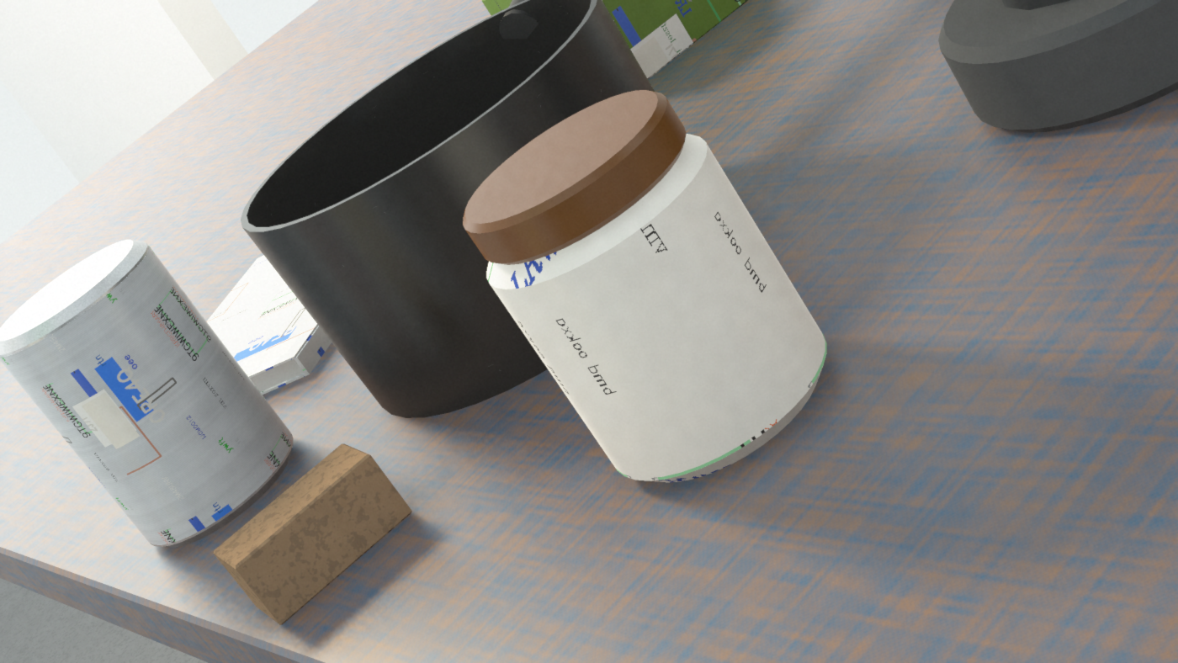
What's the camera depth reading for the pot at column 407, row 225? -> 25.9 inches
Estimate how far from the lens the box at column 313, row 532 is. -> 24.6 inches
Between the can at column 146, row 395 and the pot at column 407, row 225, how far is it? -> 5.3 inches
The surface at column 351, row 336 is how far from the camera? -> 27.7 inches
